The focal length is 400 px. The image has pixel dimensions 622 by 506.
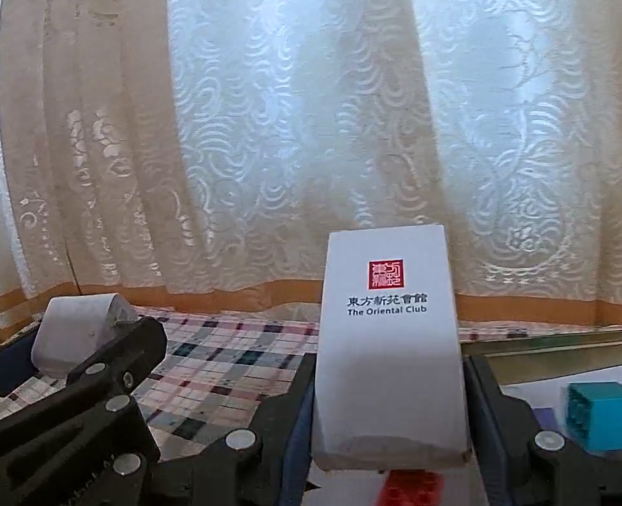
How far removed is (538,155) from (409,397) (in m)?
0.284

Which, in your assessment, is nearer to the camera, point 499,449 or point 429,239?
point 499,449

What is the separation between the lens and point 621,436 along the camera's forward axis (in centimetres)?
15.1

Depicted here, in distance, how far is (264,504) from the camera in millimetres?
64

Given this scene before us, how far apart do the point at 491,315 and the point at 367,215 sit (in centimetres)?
16.4

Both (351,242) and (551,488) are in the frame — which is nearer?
(551,488)

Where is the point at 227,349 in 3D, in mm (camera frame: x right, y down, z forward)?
(-91, 100, 406)

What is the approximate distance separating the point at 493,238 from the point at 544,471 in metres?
0.314

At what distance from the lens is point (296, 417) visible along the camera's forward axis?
3.41 inches

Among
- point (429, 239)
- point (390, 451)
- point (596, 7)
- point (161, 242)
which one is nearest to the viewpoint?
point (390, 451)

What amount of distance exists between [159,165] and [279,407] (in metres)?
0.404

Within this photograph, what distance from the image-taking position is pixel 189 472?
7.2cm

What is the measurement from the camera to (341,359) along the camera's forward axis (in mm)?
106

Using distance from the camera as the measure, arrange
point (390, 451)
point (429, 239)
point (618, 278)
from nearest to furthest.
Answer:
point (390, 451), point (429, 239), point (618, 278)

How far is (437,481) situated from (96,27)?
60.4 cm

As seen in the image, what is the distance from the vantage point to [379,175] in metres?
0.352

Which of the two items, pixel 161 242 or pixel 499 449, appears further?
pixel 161 242

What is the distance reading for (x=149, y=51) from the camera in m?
0.382

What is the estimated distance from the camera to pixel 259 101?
1.325 feet

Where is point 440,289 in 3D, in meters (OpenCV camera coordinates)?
(0.038, 0.011, 0.112)

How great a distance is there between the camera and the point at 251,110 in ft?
1.321

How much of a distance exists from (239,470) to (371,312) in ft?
0.198

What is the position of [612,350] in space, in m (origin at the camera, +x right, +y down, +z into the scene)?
(0.237, 0.079, 0.240)
